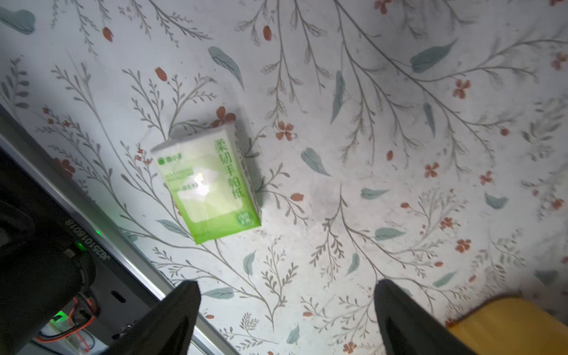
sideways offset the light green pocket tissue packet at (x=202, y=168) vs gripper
About 2.1 inches left, I think.
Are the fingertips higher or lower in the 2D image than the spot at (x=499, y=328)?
The fingertips are higher in the 2D image.
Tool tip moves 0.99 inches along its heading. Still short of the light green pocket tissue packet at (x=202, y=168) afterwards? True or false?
True
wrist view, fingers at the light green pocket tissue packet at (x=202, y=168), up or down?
Up, in its own frame.
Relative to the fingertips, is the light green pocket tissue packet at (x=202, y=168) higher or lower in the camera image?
In the camera image, the light green pocket tissue packet at (x=202, y=168) appears higher than the fingertips.
